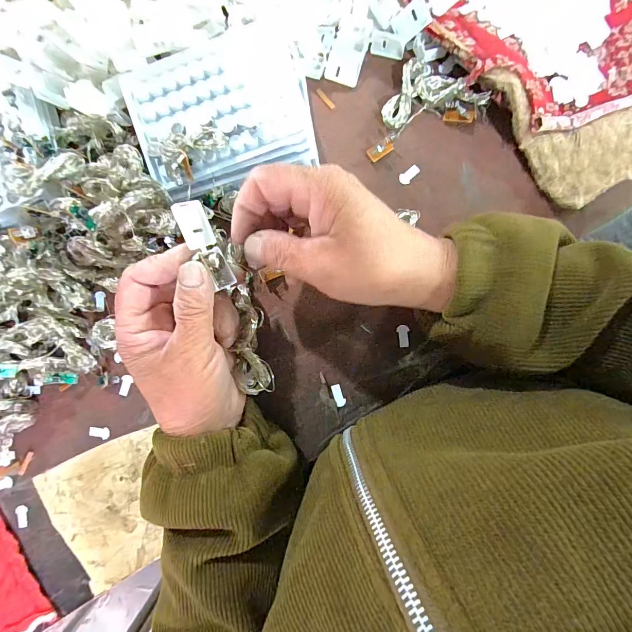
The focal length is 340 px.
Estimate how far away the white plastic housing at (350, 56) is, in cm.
27.8
